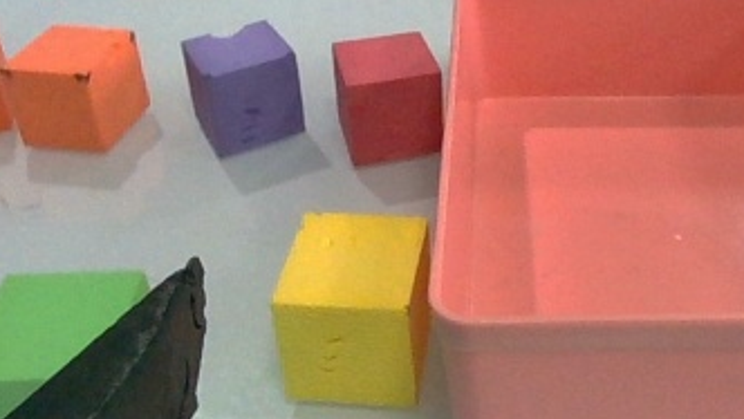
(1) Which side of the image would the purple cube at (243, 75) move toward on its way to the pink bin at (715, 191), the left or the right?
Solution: Right
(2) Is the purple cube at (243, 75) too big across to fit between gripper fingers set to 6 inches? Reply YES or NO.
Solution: NO
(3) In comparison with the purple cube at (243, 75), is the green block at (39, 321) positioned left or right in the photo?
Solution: Left
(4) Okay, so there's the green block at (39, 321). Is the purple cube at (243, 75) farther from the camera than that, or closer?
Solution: Farther
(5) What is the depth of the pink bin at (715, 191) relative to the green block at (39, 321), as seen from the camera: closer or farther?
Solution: Farther
